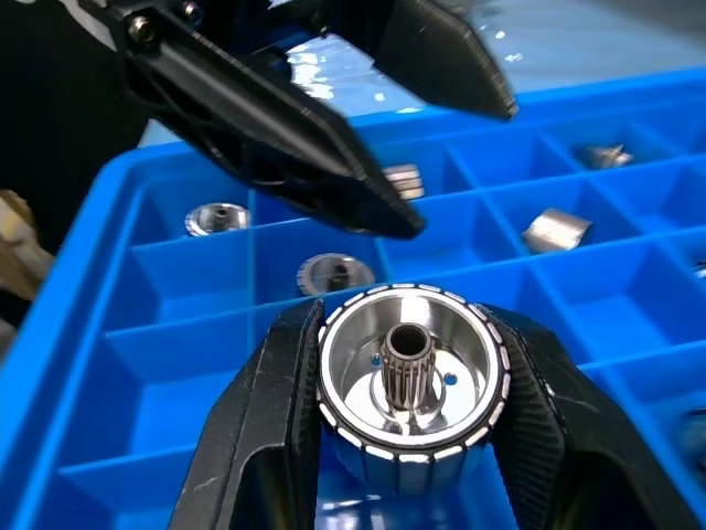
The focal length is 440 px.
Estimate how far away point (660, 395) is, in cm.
14.5
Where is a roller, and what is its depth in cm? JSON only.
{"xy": [407, 381], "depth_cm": 7.5}
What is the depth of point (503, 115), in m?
0.128
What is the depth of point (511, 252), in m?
0.178
